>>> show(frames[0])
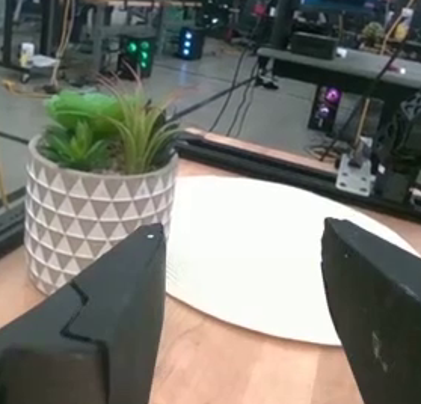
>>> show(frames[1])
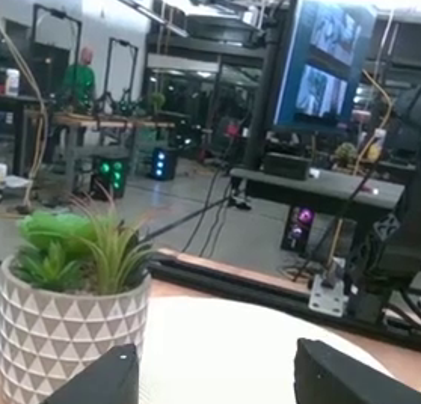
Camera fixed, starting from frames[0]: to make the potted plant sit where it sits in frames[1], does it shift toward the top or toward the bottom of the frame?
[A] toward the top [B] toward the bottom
[B]
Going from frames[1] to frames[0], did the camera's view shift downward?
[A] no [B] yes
[B]
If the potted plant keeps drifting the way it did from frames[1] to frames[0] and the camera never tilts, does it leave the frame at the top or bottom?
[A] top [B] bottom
[A]
